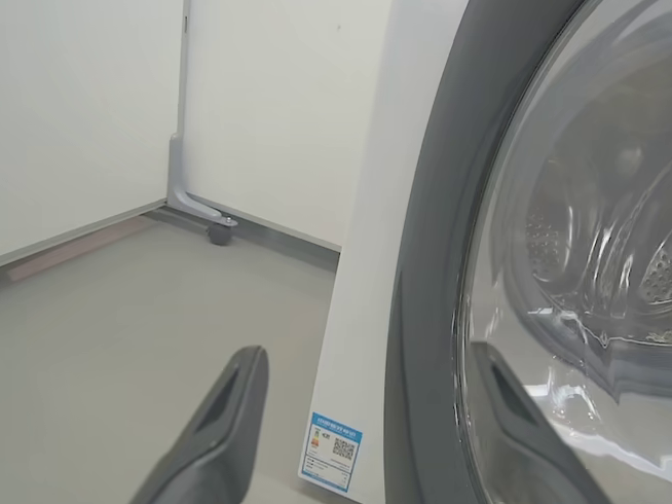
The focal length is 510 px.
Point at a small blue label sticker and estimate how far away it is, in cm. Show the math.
Location: (335, 440)
Edges: (306, 446), (355, 459)
Size in the image = √((355 - 306)² + (459 - 446)²) = 51 px
Physical size ≈ 5.9 cm
Distance from the camera = focal length · physical size / size in the image = 510 · 5.9 / 51 = 59.0 cm
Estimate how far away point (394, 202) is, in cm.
43.9
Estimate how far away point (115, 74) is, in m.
0.954
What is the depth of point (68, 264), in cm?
100.1
